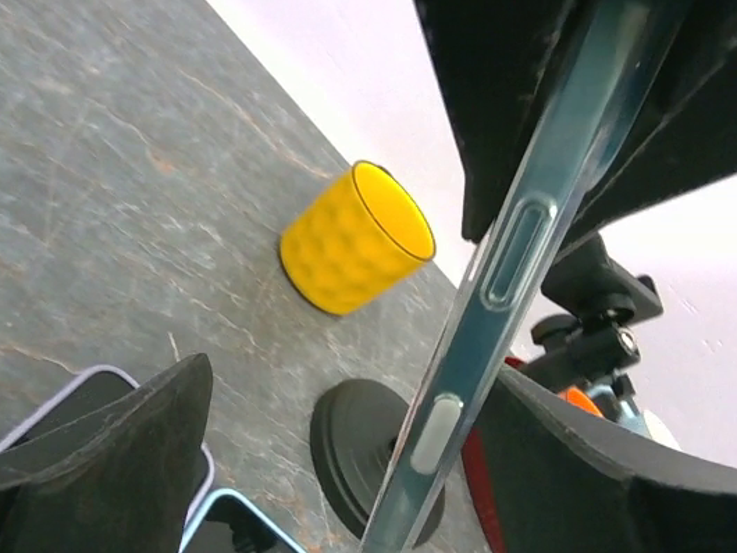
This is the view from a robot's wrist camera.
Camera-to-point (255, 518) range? 9.8 inches
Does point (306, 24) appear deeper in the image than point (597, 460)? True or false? true
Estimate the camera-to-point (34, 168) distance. 11.0 inches
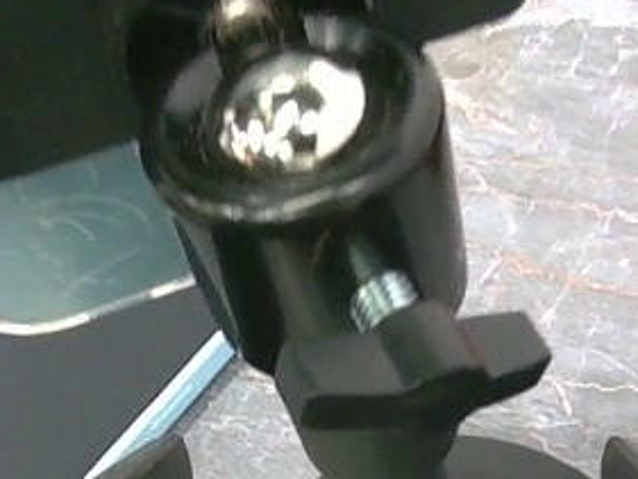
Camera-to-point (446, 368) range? 2.7 inches
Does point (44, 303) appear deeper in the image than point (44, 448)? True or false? false
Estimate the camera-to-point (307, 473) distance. 9.7 inches
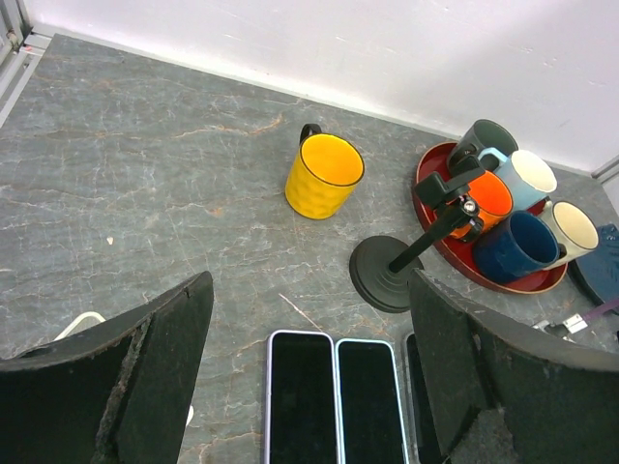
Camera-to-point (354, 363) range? 17.0 inches
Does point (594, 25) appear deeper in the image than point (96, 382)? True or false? true
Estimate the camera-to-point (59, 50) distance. 21.0 inches
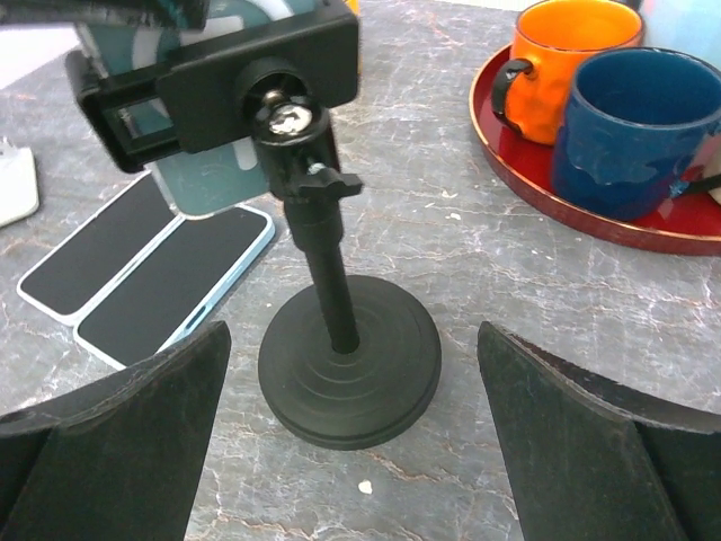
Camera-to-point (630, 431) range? 2.6 inches
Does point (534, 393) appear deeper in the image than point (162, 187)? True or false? false
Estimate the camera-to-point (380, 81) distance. 18.4 inches
